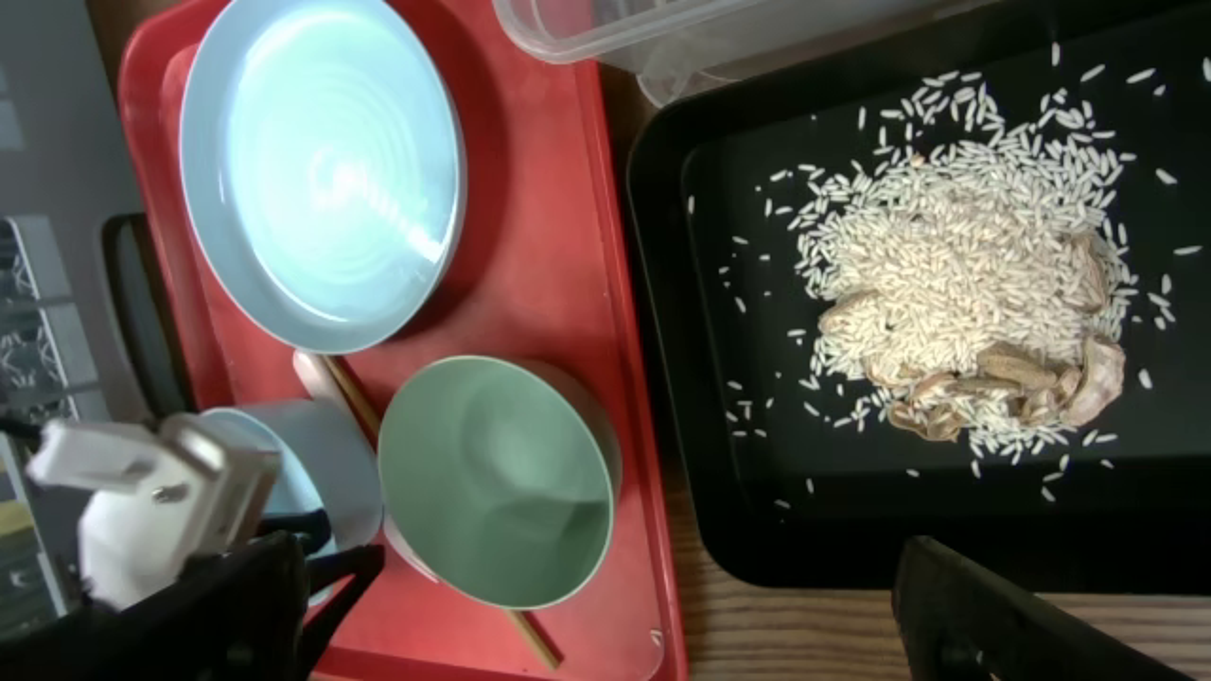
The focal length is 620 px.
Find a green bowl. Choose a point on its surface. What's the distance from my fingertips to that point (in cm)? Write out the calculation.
Where the fingertips would meet: pixel (598, 564), depth ~ 9.5 cm
Green bowl: pixel (498, 443), depth ~ 31.7 cm
Forward = object depth - fingertip depth = 31.7 - 9.5 = 22.2 cm
Right of the fingertips ~ -5.2 cm
Down from the fingertips ~ 1.9 cm
Distance = sqrt(forward**2 + right**2 + down**2) = sqrt(22.2**2 + (-5.2)**2 + 1.9**2) = 22.9 cm
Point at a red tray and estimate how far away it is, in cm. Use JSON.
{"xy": [532, 299], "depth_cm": 29.6}
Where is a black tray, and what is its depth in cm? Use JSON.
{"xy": [1111, 540], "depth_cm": 21.6}
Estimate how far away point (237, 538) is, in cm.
24.4
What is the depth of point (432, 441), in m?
0.307
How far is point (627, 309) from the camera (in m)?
0.264
